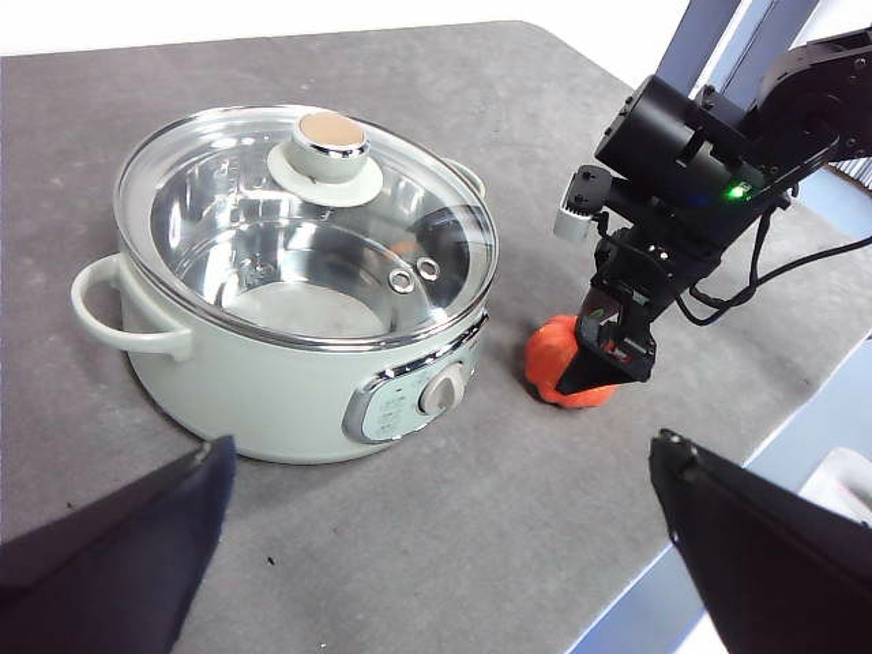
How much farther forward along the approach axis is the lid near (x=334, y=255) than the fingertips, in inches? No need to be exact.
15 inches
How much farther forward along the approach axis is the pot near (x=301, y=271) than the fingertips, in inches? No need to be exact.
15 inches
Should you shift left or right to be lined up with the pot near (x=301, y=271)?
left
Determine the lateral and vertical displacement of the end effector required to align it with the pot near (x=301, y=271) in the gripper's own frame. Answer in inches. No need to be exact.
left by 5 inches and down by 3 inches
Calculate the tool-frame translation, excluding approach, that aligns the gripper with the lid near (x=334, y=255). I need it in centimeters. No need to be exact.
left by 9 centimeters and down by 5 centimeters
